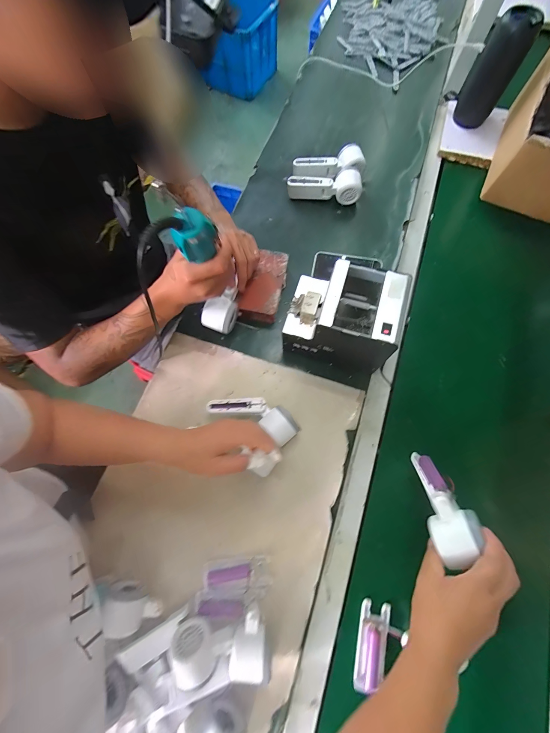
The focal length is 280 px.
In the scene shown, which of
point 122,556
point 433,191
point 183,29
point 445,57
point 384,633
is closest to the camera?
point 183,29

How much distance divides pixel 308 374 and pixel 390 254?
1.042ft

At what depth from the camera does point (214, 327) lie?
514 mm

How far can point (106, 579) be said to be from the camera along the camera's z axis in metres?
0.436

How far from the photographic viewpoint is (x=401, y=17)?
2.793 feet

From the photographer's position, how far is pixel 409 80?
30.42 inches

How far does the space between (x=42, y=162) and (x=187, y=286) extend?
293mm

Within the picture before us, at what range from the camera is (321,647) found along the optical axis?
417 millimetres

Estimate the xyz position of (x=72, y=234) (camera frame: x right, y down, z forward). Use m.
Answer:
(-0.316, -0.206, 0.441)

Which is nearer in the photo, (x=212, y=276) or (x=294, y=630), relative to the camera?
(x=212, y=276)

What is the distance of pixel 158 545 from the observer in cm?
46.9

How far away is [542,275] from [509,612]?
75.4cm

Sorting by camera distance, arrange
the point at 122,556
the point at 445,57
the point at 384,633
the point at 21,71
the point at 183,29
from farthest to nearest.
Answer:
the point at 445,57 > the point at 122,556 > the point at 384,633 > the point at 21,71 > the point at 183,29

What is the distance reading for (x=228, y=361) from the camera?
21.88 inches

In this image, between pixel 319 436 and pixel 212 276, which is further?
pixel 319 436

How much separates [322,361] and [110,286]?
45.8cm

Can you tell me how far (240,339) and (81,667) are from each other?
473 millimetres

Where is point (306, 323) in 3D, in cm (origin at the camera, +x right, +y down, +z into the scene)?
(5.4, -7.6, 49.1)

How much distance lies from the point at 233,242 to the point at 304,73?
67.5 centimetres

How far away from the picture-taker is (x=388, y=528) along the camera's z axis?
0.467m

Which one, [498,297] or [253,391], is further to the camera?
[498,297]

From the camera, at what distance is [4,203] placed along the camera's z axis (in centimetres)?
34.6

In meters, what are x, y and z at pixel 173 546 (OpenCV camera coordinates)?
(-0.169, 0.299, 0.470)
